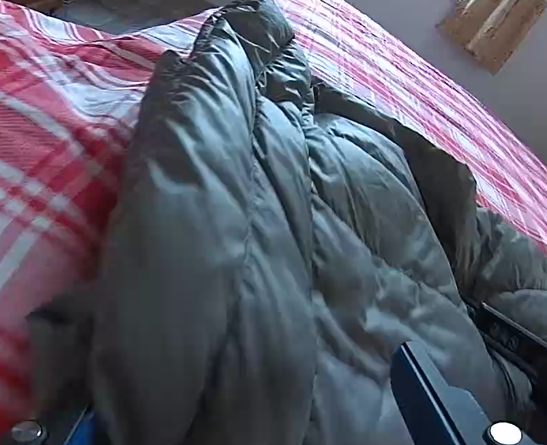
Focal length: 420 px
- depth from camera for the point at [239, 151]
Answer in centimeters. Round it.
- 13 cm.
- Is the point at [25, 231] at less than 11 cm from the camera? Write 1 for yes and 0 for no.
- 0
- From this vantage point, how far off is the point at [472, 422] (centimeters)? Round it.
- 8 cm.
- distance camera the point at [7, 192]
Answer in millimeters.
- 143 mm.
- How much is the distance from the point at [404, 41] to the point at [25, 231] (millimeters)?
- 2227 mm.
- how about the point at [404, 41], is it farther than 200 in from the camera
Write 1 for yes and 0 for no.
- 0
